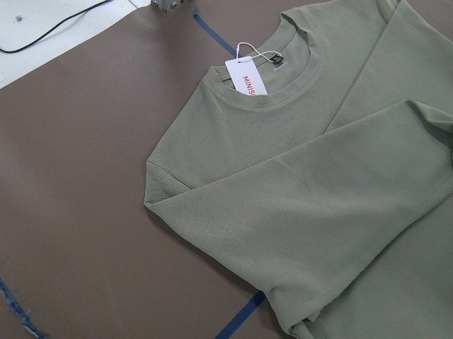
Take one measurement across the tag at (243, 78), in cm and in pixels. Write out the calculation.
True size ~ 4.0 cm
Endpoints: (233, 83), (258, 72)
Apparent size = sqrt((258 - 233)**2 + (83 - 72)**2) = 27 px
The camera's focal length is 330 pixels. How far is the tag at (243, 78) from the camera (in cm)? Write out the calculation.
Distance = focal length * true size / apparent size = 330 * 4.0 / 27 = 48.9 cm
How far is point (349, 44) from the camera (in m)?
0.507
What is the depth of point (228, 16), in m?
0.505
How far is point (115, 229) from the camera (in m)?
0.361
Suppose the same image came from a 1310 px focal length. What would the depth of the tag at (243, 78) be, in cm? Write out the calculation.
Distance = focal length * true size / apparent size = 1310 * 4.0 / 27 = 194.1 cm
